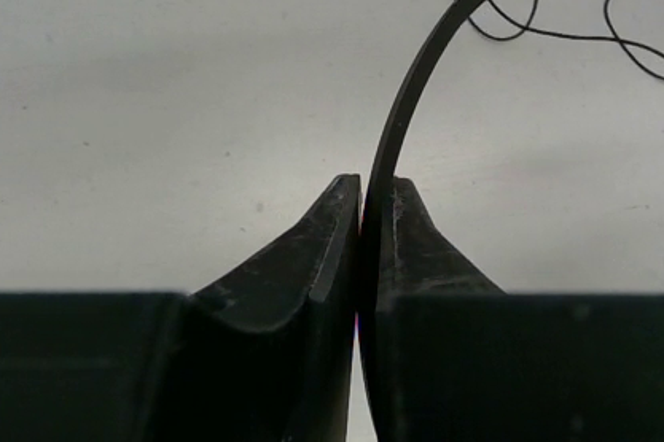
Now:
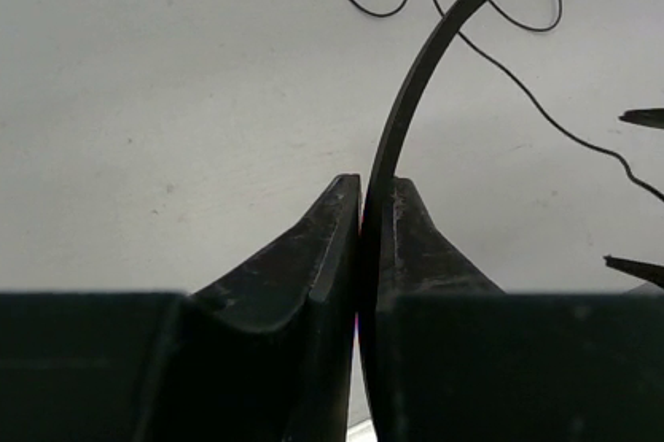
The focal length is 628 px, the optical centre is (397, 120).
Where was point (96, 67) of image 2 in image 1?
[204, 75]
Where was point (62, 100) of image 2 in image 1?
[169, 106]
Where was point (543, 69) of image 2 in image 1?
out of view
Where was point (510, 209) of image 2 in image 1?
[614, 274]
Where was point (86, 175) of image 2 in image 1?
[181, 184]
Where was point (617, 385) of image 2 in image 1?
on the gripper
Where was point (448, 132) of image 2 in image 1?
[555, 182]
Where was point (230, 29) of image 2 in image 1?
[340, 48]
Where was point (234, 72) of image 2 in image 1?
[339, 93]
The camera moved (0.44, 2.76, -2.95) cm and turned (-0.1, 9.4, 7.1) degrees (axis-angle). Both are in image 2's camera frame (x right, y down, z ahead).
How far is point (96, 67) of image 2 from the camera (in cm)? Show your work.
In image 1: (204, 75)
Lens distortion: small
Without the rotation = (204, 75) rotated by (0.1, -9.4, -7.1) degrees = (80, 103)
Disparity in y = 103 - 67 = 36 px
Pixels from centre = 103 - 120 = -17 px
Depth = (focal length · move down - pixels from centre · move ahead) / disparity = (628 · 2.76 - (-17) · (-2.95)) / 36 = (1733.28 - 50.15) / 36 = 1683.13 / 36 = 46.8 cm
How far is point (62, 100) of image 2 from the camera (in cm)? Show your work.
In image 1: (169, 106)
Lens distortion: small
Without the rotation = (169, 106) rotated by (0.1, -9.4, -7.1) degrees = (44, 141)
Disparity in y = 141 - 100 = 41 px
Pixels from centre = 141 - 120 = 21 px
Depth = (focal length · move down - pixels from centre · move ahead) / disparity = (628 · 2.76 - 21 · (-2.95)) / 41 = (1733.28 - (-61.95)) / 41 = 1795.23 / 41 = 43.8 cm
